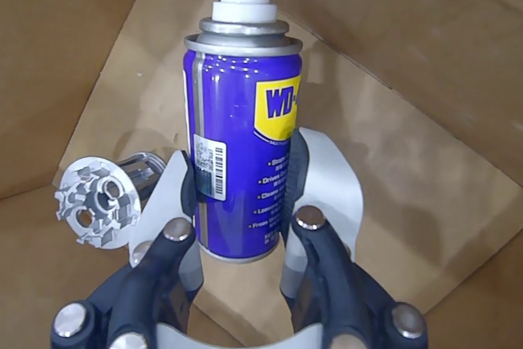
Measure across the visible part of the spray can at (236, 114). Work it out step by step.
True span ≈ 3.9 cm
Opposite edges: (186, 114), (296, 114)
Span in pixels = 296 - 186 = 110 px
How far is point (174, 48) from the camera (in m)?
0.201
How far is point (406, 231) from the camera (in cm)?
18.8
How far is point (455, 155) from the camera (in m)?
0.174
